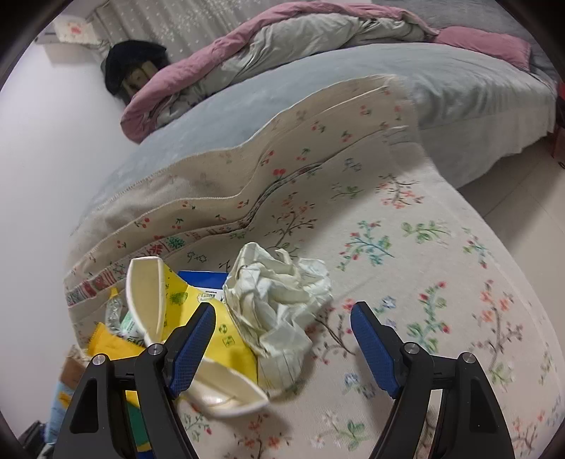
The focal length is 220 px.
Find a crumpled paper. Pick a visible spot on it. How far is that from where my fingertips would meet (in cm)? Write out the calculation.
Where the fingertips would meet: at (285, 307), depth ≈ 12.9 cm
Crumpled paper: at (278, 303), depth ≈ 13.2 cm
Forward = object depth − fingertip depth = 13.2 − 12.9 = 0.3 cm
Right of the fingertips ≈ -0.4 cm
Down from the fingertips ≈ -0.2 cm
Straight-line distance = √(forward² + right² + down²) = √(0.3² + (-0.4)² + (-0.2)²) = 0.5 cm
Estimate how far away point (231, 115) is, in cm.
28.1
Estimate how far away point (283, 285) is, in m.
0.14
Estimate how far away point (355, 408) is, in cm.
11.3
